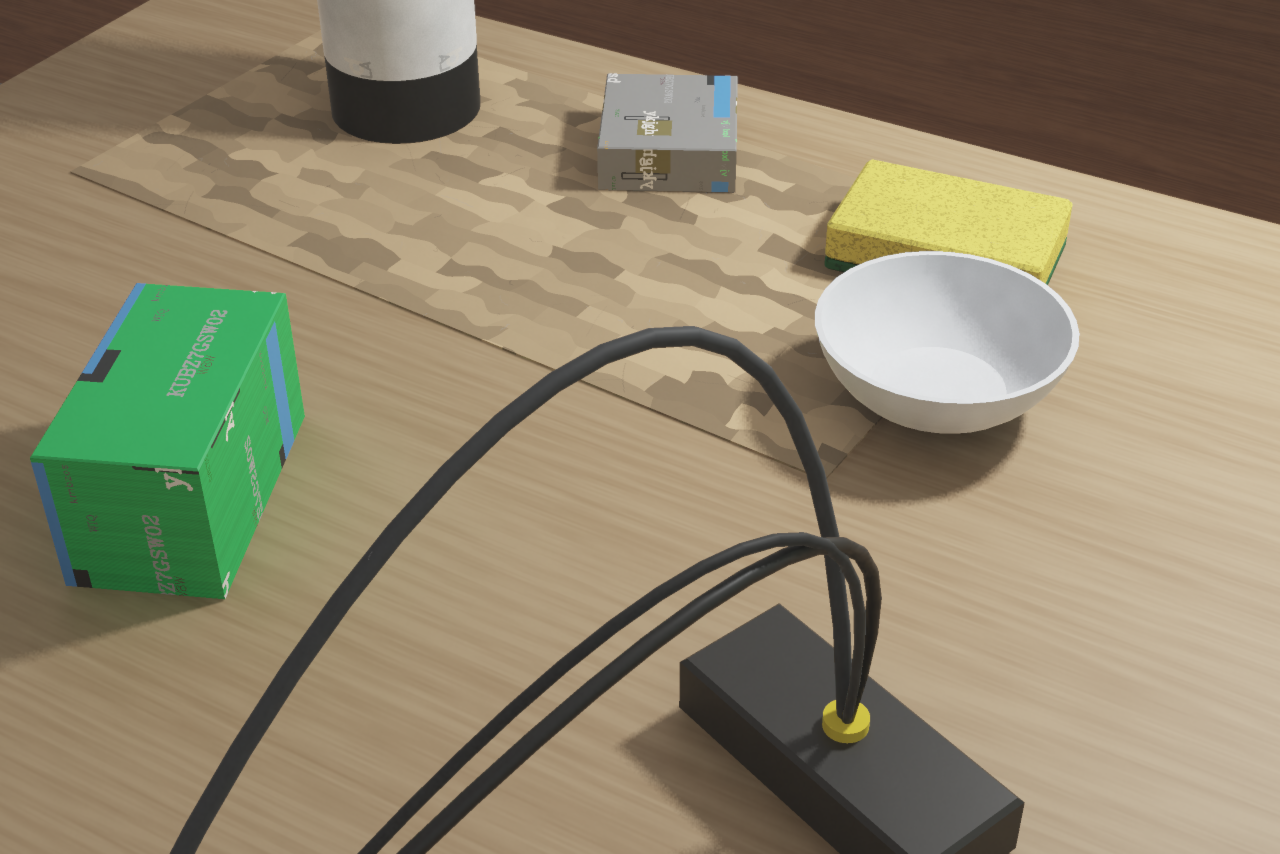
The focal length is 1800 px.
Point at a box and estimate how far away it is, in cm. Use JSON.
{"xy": [668, 133], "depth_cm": 98.3}
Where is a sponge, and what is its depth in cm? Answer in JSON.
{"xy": [945, 220], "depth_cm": 91.2}
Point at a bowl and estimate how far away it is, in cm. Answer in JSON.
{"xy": [945, 339], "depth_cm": 86.6}
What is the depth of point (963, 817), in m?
0.61
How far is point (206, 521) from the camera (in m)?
0.71
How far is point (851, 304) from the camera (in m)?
0.85
